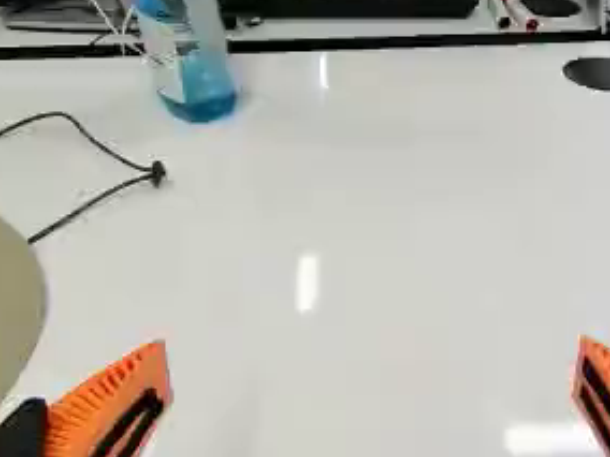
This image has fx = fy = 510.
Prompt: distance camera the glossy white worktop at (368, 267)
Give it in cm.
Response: around 34.2 centimetres

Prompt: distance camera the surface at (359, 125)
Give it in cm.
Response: around 49.6 centimetres

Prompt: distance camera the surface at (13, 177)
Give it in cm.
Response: around 45.8 centimetres

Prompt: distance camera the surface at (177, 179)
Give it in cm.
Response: around 44.3 centimetres

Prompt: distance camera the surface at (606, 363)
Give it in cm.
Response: around 14.7 centimetres

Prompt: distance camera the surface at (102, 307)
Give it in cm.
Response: around 33.3 centimetres

